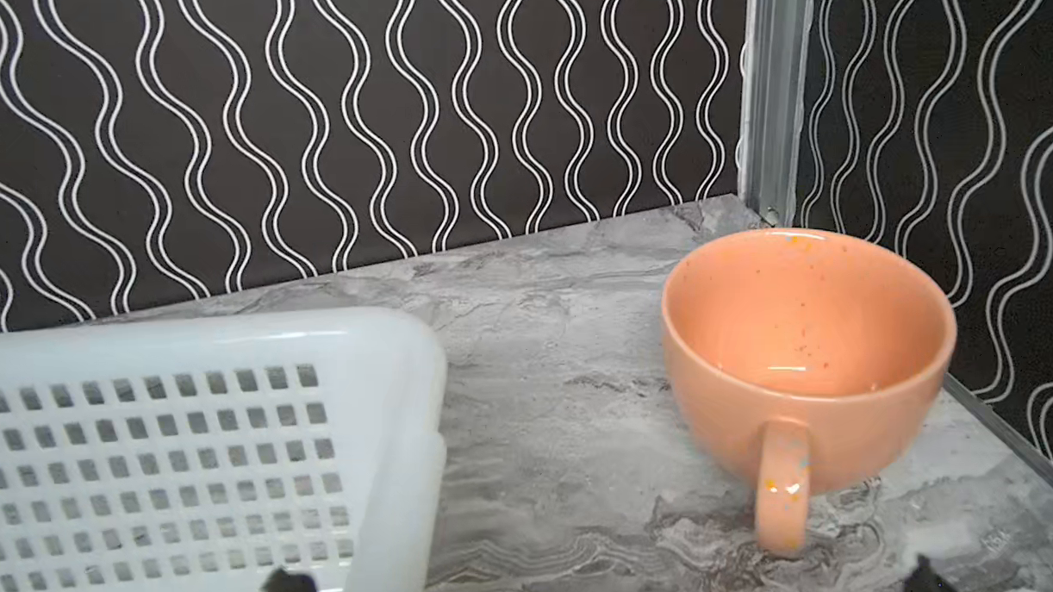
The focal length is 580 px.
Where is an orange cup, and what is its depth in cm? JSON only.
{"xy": [809, 331], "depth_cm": 29.9}
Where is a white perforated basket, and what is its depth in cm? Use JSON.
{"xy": [68, 489], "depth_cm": 21.0}
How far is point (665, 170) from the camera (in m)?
0.535
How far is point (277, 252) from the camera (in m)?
0.473
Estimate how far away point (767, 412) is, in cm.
20.4
